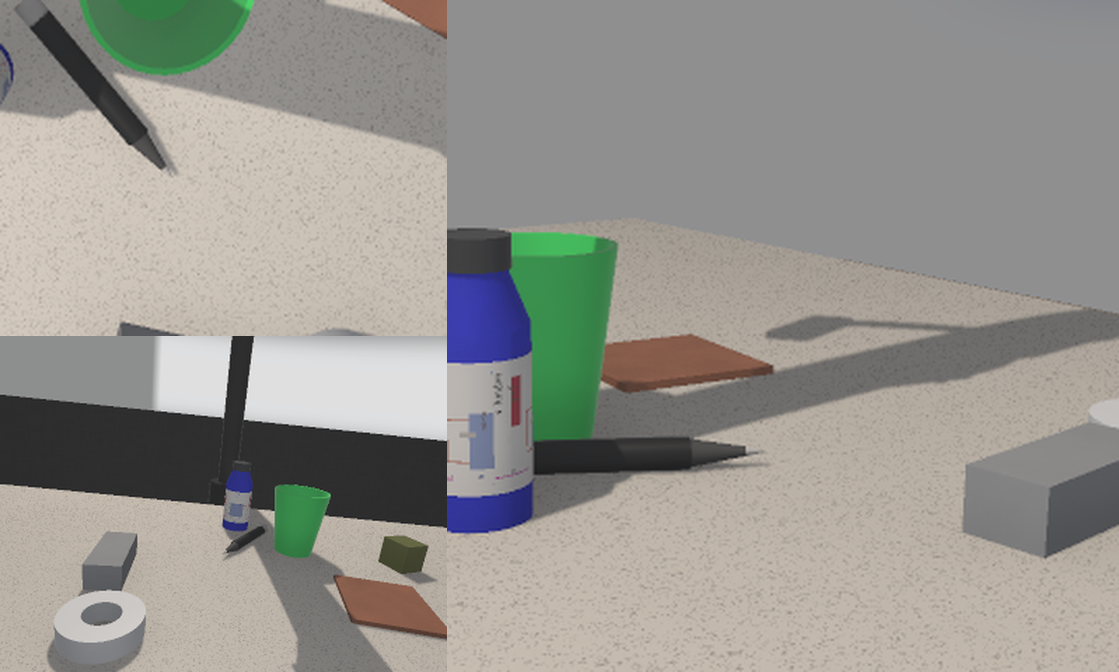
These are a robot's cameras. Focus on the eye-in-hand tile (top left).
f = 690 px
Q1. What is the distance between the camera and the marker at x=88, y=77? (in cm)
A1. Estimated at 40.0 cm.

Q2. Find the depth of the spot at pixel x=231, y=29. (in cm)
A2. Close to 33.2 cm.

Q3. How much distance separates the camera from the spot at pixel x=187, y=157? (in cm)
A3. I'd estimate 44.1 cm.

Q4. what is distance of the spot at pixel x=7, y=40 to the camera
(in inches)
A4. Looks like 15.8 in.

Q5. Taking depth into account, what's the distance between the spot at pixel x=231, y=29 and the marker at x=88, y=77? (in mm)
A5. Best guess: 105 mm.

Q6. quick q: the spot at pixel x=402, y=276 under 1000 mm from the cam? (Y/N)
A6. Y

